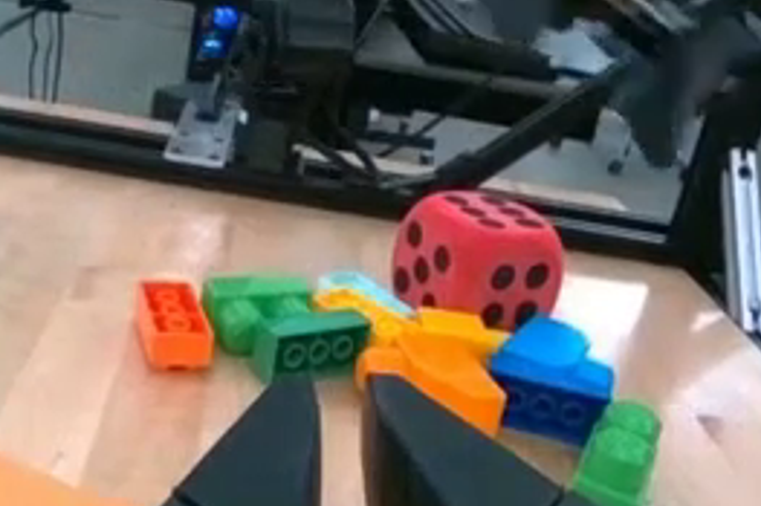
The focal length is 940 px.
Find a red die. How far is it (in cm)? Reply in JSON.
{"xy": [475, 253], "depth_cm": 54.2}
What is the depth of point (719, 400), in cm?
56.3
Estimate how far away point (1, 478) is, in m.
0.302
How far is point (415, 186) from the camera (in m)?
0.769
